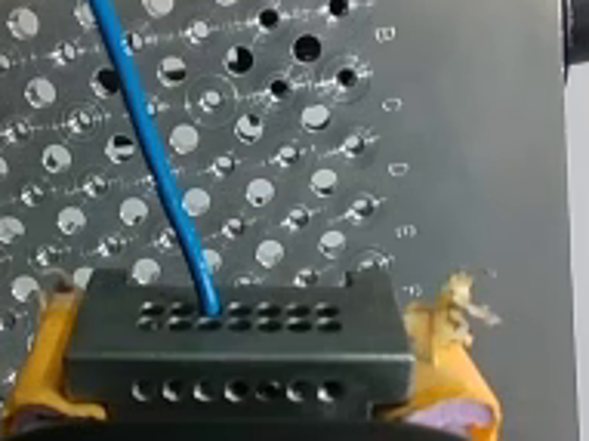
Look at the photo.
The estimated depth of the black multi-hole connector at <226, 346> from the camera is 0.111 meters.
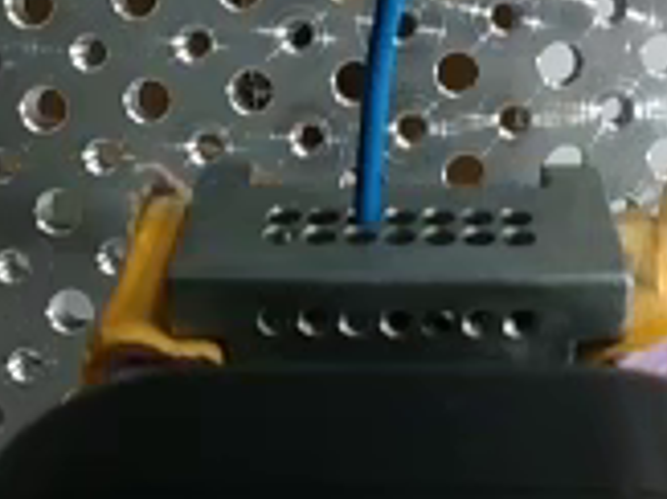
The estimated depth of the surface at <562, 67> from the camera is 0.238 meters.
